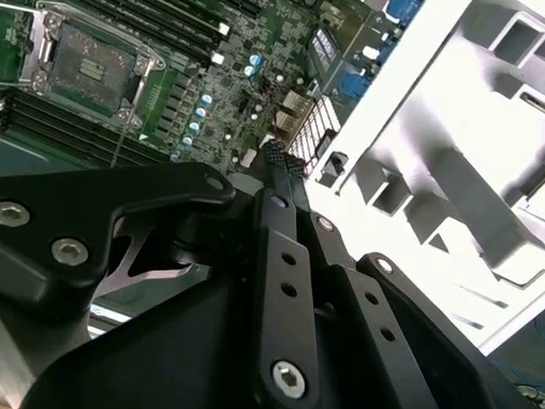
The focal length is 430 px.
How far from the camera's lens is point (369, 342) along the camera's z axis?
0.080 meters

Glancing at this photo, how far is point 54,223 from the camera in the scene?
0.242 feet

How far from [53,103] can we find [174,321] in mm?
330

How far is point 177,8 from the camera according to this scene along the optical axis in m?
0.304

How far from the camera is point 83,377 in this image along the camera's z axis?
0.182 ft

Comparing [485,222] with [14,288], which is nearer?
[14,288]

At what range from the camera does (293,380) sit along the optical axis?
0.065 m

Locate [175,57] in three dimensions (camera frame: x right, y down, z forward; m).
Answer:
(-0.075, -0.114, 0.324)

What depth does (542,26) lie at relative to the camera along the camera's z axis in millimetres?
298

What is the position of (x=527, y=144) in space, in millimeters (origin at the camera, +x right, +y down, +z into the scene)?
(225, -53, 389)

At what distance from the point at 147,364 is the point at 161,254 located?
0.149ft

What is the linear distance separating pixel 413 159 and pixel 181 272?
331 millimetres

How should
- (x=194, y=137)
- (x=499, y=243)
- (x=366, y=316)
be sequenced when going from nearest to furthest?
(x=366, y=316)
(x=499, y=243)
(x=194, y=137)

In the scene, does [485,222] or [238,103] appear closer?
[485,222]

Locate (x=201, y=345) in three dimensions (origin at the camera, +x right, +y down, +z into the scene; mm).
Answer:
(-12, 23, 70)

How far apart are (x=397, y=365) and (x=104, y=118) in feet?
1.084

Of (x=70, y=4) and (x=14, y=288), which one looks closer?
(x=14, y=288)

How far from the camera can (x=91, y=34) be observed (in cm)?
31.1

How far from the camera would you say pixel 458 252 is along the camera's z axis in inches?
18.14

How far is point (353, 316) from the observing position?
0.290ft

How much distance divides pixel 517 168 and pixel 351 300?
0.377 metres

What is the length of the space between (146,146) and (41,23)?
0.398 feet

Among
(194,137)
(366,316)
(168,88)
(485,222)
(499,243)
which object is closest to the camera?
(366,316)
